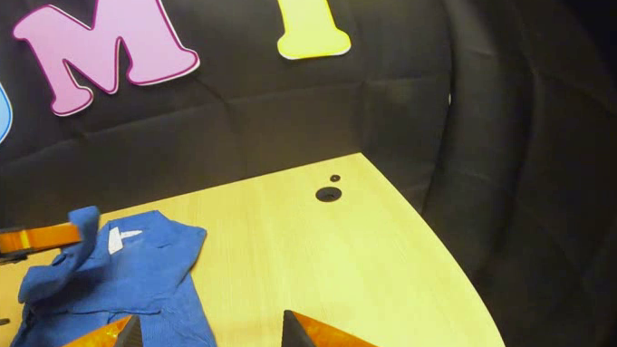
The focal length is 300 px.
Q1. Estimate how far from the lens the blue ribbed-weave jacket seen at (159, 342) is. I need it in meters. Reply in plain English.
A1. The z-distance from the camera to the blue ribbed-weave jacket seen at (159, 342) is 0.301 m.

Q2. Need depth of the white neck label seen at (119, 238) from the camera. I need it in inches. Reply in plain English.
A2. The z-distance from the camera to the white neck label seen at (119, 238) is 21.0 in.

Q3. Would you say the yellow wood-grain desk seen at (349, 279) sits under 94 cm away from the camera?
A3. Yes.

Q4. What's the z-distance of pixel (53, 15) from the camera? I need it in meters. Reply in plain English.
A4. The distance from the camera to pixel (53, 15) is 0.321 m.

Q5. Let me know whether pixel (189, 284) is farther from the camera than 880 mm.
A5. No.

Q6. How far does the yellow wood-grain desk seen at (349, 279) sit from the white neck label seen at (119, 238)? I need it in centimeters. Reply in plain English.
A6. As the crow flies, the white neck label seen at (119, 238) to the yellow wood-grain desk seen at (349, 279) is 50.2 cm.

